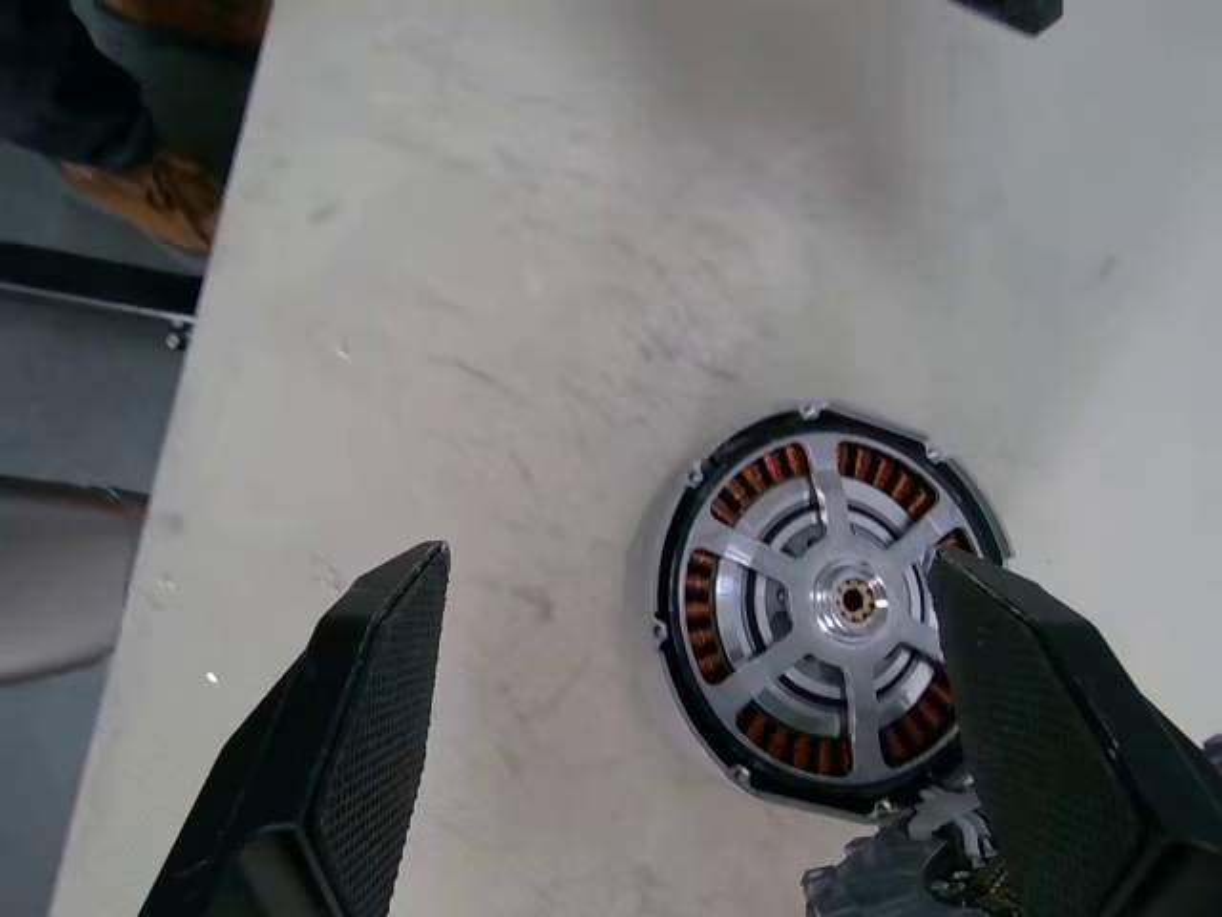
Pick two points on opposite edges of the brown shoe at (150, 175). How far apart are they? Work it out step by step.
Physical size ≈ 8.6 cm
Edges: (128, 222), (163, 151)
Size in pixels = √((163 − 128)² + (222 − 151)²) = 79 px
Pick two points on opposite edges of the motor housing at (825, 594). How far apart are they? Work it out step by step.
Physical size ≈ 8.5 cm
Edges: (783, 795), (863, 419)
Size in pixels = √((863 − 783)² + (795 − 419)²) = 384 px
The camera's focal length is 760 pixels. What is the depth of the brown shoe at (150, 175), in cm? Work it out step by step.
Depth = focal length × physical size ÷ size in pixels = 760 × 8.6 ÷ 79 = 82.7 cm
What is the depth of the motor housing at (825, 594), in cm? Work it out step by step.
Depth = focal length × physical size ÷ size in pixels = 760 × 8.5 ÷ 384 = 16.8 cm
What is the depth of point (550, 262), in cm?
20.9
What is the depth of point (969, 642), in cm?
9.3
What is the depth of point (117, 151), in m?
0.767
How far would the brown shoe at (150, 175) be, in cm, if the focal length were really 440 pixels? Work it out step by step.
Depth = focal length × physical size ÷ size in pixels = 440 × 8.6 ÷ 79 = 47.9 cm
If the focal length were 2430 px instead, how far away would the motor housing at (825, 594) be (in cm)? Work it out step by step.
Depth = focal length × physical size ÷ size in pixels = 2430 × 8.5 ÷ 384 = 53.8 cm
